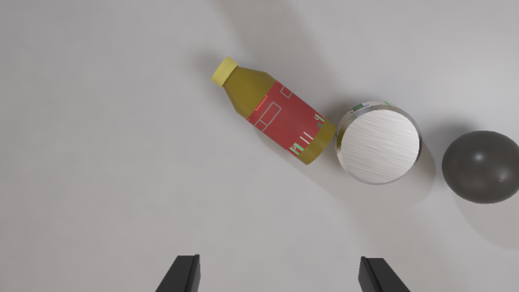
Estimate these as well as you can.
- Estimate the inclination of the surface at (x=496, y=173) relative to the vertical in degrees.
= 79
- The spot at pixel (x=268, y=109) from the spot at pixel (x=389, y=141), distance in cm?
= 12.7
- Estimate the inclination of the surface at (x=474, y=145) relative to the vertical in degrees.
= 27
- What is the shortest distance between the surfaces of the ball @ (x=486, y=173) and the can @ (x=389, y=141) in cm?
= 2.3
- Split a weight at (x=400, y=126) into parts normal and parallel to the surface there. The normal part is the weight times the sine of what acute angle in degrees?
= 90
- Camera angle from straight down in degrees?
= 17
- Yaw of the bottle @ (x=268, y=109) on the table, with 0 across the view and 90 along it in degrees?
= 37
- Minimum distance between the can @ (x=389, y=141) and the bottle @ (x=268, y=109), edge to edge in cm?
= 0.5
